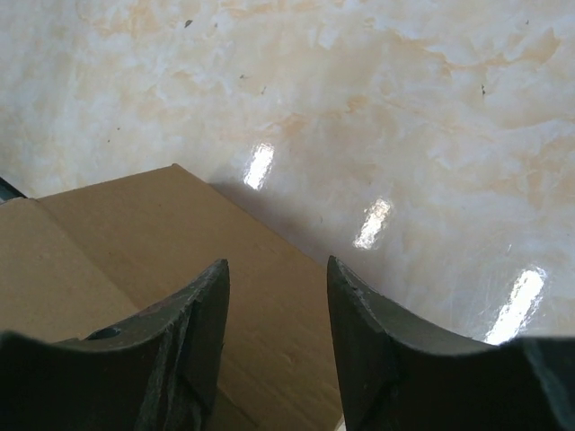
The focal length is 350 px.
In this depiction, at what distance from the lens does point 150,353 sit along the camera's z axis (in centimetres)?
6.2

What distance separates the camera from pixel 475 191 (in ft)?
0.71

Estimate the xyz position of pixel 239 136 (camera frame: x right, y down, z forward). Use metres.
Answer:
(-0.038, -0.065, 0.278)

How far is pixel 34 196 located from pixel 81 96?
116 mm

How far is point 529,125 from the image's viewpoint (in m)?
0.21

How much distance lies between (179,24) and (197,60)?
0.136 ft

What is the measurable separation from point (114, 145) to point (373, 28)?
24.5 centimetres

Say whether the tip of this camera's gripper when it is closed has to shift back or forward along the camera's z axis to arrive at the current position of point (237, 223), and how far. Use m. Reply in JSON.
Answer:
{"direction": "forward", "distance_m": 0.068}

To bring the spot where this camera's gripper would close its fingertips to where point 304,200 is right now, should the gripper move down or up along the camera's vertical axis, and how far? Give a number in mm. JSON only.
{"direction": "up", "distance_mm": 33}

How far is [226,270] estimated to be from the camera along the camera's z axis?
0.439 ft

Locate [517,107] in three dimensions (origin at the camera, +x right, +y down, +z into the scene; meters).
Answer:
(0.138, -0.067, 0.210)

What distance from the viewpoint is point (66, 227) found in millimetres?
169

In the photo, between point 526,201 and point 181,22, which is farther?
point 181,22

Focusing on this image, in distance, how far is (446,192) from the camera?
222 millimetres

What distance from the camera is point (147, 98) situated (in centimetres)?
31.4

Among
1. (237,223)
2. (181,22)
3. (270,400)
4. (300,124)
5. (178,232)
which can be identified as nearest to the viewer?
(270,400)

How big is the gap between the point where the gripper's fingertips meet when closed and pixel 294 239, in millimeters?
109

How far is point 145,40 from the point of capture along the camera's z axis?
1.047ft

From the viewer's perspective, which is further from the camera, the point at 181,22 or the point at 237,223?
the point at 181,22

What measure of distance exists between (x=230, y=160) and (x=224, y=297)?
0.17 m

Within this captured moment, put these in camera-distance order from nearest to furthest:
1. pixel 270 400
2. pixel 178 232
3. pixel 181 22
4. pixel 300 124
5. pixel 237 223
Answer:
pixel 270 400 < pixel 178 232 < pixel 237 223 < pixel 300 124 < pixel 181 22

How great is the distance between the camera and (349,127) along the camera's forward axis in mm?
246

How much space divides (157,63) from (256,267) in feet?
0.75

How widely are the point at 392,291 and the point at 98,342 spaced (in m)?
0.20

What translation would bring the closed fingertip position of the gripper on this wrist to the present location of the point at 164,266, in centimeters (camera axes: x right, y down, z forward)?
(-5.5, 0.3, 2.0)

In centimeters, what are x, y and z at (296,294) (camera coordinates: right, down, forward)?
(0.4, 3.9, 18.2)

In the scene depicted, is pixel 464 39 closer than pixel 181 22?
Yes
